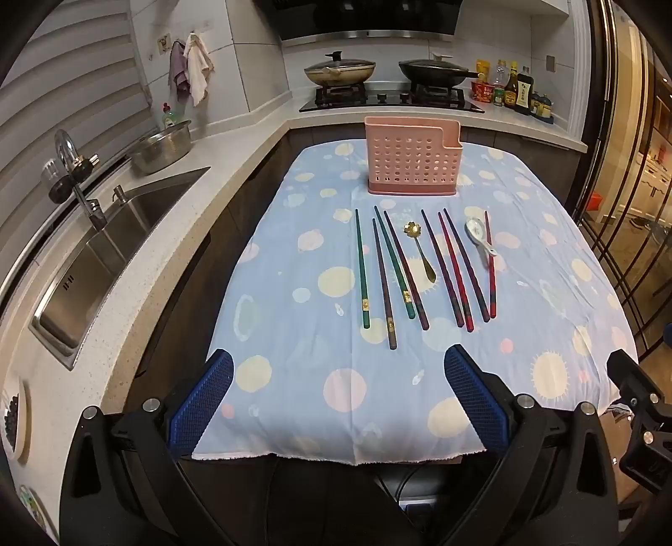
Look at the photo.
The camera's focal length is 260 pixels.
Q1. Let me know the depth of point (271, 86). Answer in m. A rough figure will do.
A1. 0.95 m

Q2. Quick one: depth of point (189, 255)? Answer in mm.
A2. 387 mm

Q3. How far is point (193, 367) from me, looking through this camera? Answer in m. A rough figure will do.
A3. 0.38 m

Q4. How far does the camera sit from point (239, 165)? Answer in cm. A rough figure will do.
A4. 55 cm

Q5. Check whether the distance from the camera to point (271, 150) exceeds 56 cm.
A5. Yep

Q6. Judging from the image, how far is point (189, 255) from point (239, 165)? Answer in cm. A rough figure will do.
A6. 28 cm

